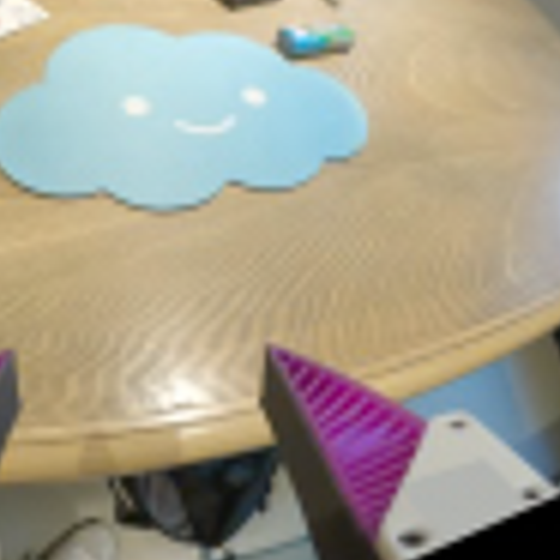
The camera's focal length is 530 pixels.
Find a blue mat. Give the pixel, then the depth in millimeters.
column 183, row 117, 399 millimetres

Taking 140 millimetres as the threshold, is the surface at column 153, row 201 beyond it from the camera? (Y/N)
Y

